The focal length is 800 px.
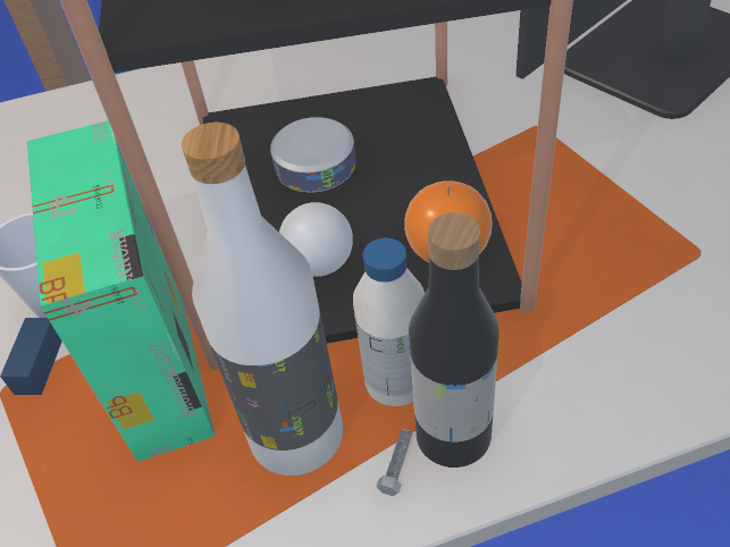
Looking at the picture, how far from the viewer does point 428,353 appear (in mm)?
511

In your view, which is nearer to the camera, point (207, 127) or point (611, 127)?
point (207, 127)

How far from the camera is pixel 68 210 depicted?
543 millimetres

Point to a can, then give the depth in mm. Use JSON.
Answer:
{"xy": [313, 154], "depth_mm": 796}

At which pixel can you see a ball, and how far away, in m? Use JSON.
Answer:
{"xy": [319, 236], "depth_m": 0.688}

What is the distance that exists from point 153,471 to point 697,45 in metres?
0.76

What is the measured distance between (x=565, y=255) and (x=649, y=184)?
135mm

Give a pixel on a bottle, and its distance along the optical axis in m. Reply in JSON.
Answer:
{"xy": [453, 348], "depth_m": 0.501}

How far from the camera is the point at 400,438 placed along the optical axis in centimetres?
61.9

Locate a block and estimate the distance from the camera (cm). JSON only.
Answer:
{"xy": [31, 358], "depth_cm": 68.1}

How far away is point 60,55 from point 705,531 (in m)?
1.85

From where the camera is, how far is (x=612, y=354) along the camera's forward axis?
667 millimetres

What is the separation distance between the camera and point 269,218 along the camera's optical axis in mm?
792

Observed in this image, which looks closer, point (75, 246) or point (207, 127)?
point (207, 127)

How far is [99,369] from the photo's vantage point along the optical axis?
0.55 m

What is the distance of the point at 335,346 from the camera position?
0.70 m

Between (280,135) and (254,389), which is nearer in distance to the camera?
(254,389)

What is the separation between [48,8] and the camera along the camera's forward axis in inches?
82.09

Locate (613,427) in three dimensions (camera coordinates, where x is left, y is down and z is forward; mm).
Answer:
(-196, 122, 623)

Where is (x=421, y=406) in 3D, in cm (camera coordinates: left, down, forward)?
(-4.1, 9.5, 56.7)

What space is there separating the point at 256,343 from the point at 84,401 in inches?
10.46
